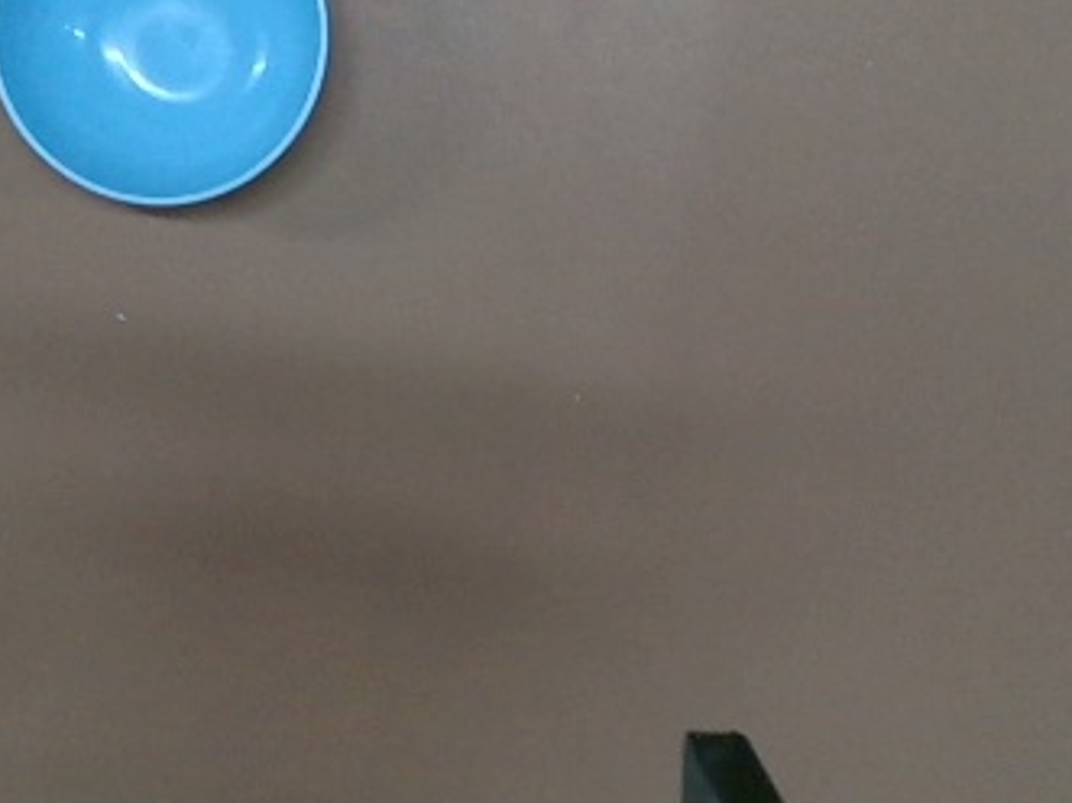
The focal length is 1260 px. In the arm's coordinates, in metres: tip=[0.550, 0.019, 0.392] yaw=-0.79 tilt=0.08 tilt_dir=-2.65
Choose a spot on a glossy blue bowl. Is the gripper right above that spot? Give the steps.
Glossy blue bowl: pixel (160, 4)
Spot straight below the gripper: (394, 276)
Offset right in the image: about -0.096 m
Offset up in the image: about 0.119 m
Image right, in the arm's axes = (cos(yaw), sin(yaw)) = (cos(-0.79), sin(-0.79)) = (0.704, -0.710)
Image up, in the arm's axes = (-sin(yaw), cos(yaw)) = (0.710, 0.704)
Move = offset right * image right + offset up * image up = -0.096 * (0.704, -0.710) + 0.119 * (0.710, 0.704) = (0.017, 0.152) m
Goal = tip + move = (0.550, 0.019) + (0.017, 0.152) = (0.567, 0.171) m
Distance to move = sqrt(0.017^2 + 0.152^2) = 0.153 m
Lined up (within 0.02 m)? 0.153 >= 0.02, so no
